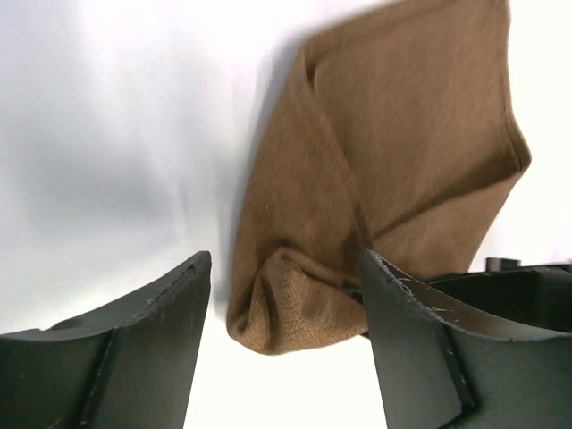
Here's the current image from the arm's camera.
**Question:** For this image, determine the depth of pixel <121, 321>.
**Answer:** 7.7 centimetres

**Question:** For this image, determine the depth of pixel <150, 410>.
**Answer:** 8.6 centimetres

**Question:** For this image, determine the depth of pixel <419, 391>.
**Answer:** 8.4 centimetres

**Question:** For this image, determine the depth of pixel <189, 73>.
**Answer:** 15.3 centimetres

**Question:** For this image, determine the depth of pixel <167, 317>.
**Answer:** 9.7 centimetres

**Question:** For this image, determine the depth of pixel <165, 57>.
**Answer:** 14.7 centimetres

